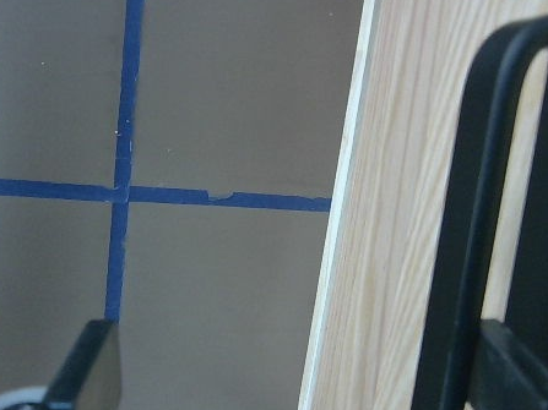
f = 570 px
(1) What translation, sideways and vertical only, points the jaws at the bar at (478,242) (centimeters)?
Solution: right: 4.3 centimetres / up: 3.2 centimetres
